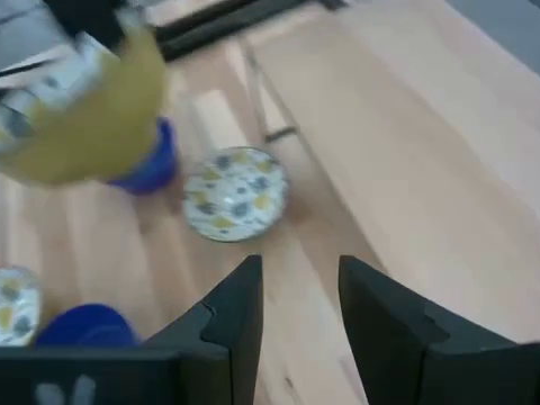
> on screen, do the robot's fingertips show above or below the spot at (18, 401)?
above
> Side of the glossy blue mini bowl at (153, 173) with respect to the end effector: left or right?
left
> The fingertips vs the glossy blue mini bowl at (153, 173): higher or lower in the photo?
lower
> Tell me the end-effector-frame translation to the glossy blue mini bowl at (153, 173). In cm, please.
15.2 centimetres to the left, 6.9 centimetres down and 34.5 centimetres forward
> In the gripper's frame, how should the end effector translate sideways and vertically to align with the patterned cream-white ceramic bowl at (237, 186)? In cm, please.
4.6 centimetres to the left and 8.1 centimetres down
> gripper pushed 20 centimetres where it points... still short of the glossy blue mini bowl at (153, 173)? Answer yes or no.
yes
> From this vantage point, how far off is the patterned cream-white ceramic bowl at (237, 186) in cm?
45.1 centimetres
